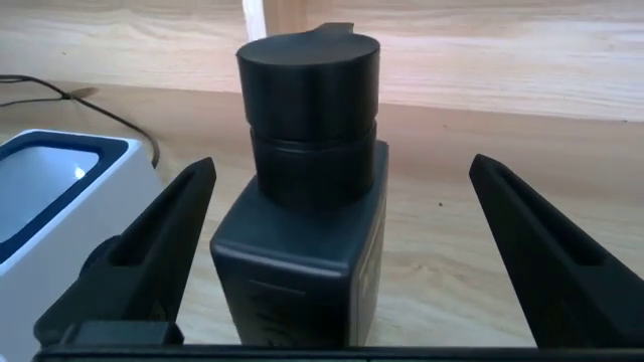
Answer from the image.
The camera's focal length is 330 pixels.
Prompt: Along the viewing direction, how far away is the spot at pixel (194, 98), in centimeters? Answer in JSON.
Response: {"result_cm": 42.1}

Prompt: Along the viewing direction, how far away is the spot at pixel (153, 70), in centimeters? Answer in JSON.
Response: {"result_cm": 45.0}

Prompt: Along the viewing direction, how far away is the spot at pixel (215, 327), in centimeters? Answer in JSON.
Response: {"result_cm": 16.5}

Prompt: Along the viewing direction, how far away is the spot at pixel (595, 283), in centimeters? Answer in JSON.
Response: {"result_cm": 7.0}

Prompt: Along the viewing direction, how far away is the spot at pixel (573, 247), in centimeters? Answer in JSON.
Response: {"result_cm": 8.1}

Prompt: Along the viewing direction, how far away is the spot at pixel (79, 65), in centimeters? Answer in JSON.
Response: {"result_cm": 48.4}

